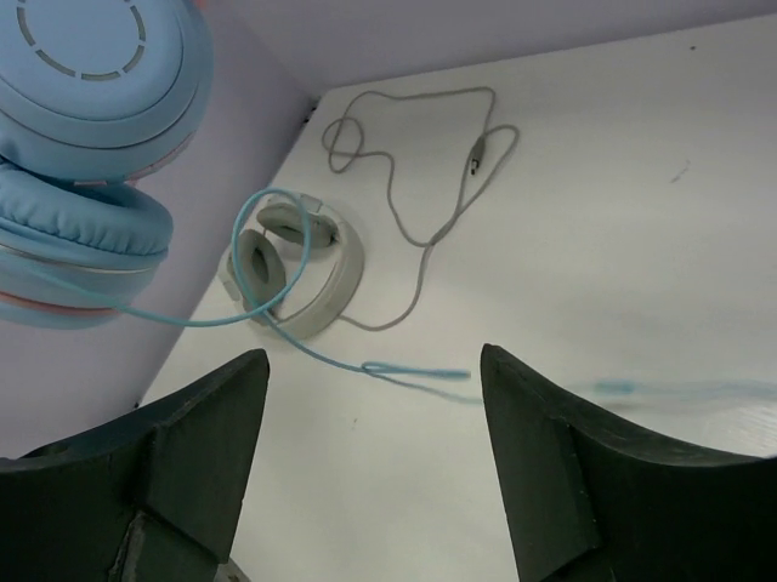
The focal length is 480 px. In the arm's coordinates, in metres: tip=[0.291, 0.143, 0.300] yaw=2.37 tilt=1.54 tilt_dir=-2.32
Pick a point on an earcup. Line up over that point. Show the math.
Earcup: at (101, 239)
Spot straight below the gripper: (601, 523)
Error right in the image ≈ -0.076 m
Error up in the image ≈ 0.043 m
Image right, in the arm's axes = (cos(yaw), sin(yaw)) = (cos(2.37), sin(2.37)) = (-0.717, 0.697)
Image up, in the arm's axes = (-sin(yaw), cos(yaw)) = (-0.697, -0.717)
Move = error right × image right + error up × image up = -0.076 × (-0.717, 0.697) + 0.043 × (-0.697, -0.717) = (0.025, -0.084) m
Goal = tip + move = (0.291, 0.143) + (0.025, -0.084) = (0.316, 0.059) m
Length of the move = √(0.025² + (-0.084)²) = 0.088 m
Lined up already (within 0.02 m)? 0.088 ≥ 0.02, so no
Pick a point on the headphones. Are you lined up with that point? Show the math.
Headphones: at (106, 79)
Spot straight below the gripper: (601, 523)
Error right in the image ≈ -0.044 m
Error up in the image ≈ 0.072 m
Image right, in the arm's axes = (cos(yaw), sin(yaw)) = (cos(2.37), sin(2.37)) = (-0.717, 0.697)
Image up, in the arm's axes = (-sin(yaw), cos(yaw)) = (-0.697, -0.717)
Move = error right × image right + error up × image up = -0.044 × (-0.717, 0.697) + 0.072 × (-0.697, -0.717) = (-0.019, -0.082) m
Goal = tip + move = (0.291, 0.143) + (-0.019, -0.082) = (0.272, 0.061) m
Length of the move = √((-0.019)² + (-0.082)²) = 0.084 m
Lined up (within 0.02 m)? 0.084 ≥ 0.02, so no
